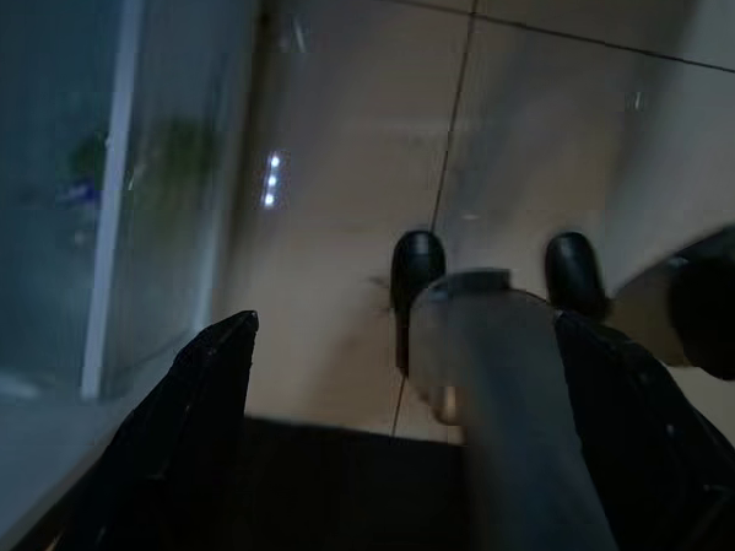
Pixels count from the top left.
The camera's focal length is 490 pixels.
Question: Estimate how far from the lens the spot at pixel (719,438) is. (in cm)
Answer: 7.3 cm.

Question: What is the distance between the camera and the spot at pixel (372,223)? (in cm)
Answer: 63.5 cm.

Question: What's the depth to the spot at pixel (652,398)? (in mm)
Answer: 78 mm.

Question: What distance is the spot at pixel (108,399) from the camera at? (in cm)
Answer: 34.7 cm.

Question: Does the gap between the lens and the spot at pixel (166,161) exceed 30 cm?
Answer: Yep.

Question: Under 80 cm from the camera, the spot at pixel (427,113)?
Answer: Yep.

